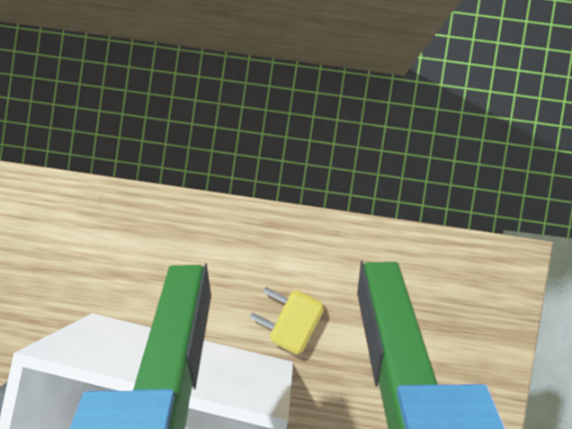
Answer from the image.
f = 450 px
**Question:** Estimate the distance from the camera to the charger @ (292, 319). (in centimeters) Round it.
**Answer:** Looks like 29 centimeters.

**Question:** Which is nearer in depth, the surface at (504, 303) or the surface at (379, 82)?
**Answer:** The surface at (504, 303), by the look of it.

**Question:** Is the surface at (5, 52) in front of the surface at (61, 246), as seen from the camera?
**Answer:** No

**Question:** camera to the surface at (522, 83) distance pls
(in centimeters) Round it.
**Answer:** That's 99 centimeters.

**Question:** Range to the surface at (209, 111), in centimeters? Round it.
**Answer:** About 102 centimeters from the camera.

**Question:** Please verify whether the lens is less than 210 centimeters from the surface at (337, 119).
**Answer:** Yes

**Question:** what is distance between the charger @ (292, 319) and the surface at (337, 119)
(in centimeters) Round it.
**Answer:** 78 centimeters

